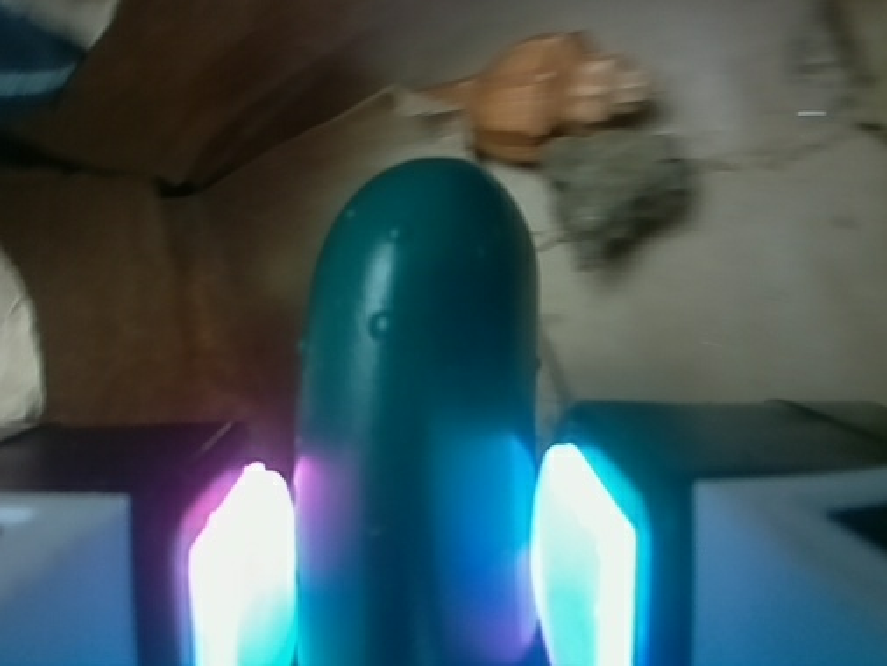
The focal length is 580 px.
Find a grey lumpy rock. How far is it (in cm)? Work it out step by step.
Position in the image: (621, 181)
Edge pixels: (556, 207), (688, 164)
Span in the image = √((688 - 556)² + (207 - 164)²) = 139 px
Physical span ≈ 3.2 cm
Distance = focal length · physical span / span in the image = 580 · 3.2 / 139 = 13.4 cm
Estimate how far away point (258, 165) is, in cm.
19.0
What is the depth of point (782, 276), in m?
0.15
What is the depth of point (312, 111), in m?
0.18
